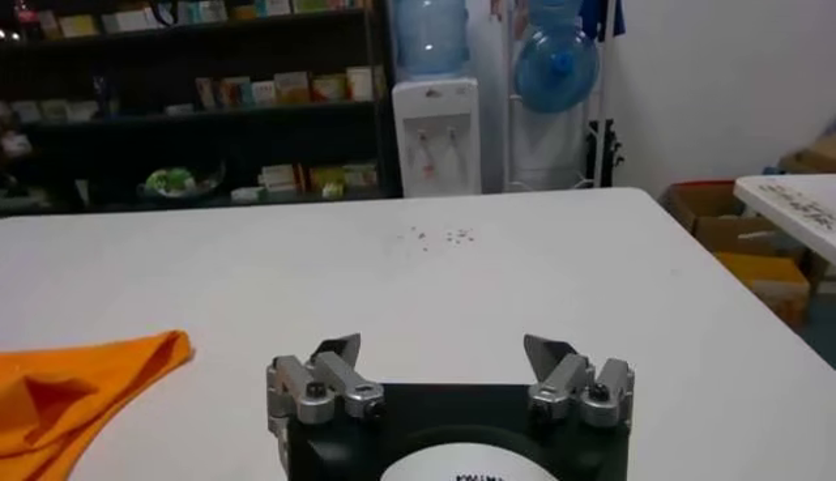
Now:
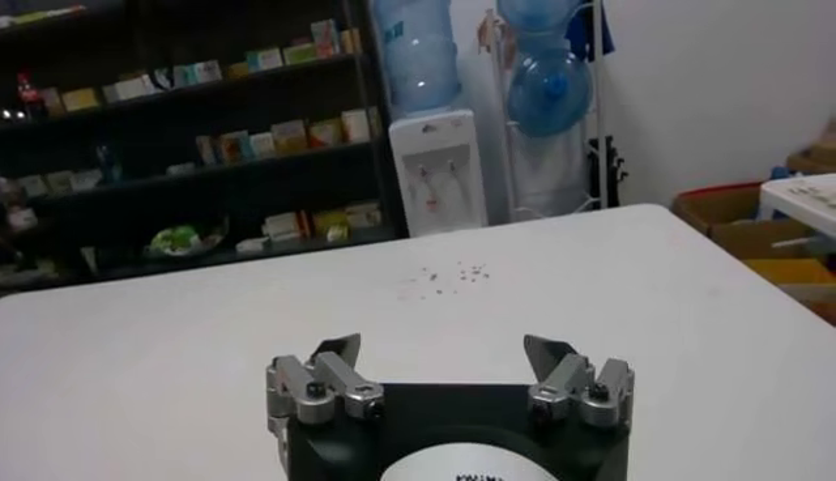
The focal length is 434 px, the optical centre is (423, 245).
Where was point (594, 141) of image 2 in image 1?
[595, 123]
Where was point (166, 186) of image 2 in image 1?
[163, 125]
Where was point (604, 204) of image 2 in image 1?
[596, 185]
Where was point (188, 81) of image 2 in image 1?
[192, 19]
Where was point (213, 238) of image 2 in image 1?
[208, 183]
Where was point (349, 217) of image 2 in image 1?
[346, 174]
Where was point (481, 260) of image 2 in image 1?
[470, 225]
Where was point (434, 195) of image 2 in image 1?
[431, 161]
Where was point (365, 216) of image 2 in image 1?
[361, 175]
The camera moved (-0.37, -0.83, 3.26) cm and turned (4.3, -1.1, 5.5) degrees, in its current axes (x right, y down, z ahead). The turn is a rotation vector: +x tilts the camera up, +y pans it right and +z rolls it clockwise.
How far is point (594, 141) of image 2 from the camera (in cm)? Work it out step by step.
Same point in image 1: (595, 123)
Lens distortion: small
With the camera's turn undone = (595, 123) rotated by (-4.3, 1.1, -5.5) degrees = (590, 141)
Shift in x = 590 - 594 = -4 px, too small to triangulate
Estimated depth ~ 168.3 cm
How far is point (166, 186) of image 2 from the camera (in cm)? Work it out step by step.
Same point in image 1: (163, 125)
Lens distortion: small
With the camera's turn undone = (163, 125) rotated by (-4.3, 1.1, -5.5) degrees = (170, 185)
Shift in x = 170 - 166 = 4 px, too small to triangulate
Estimated depth ~ 198.7 cm
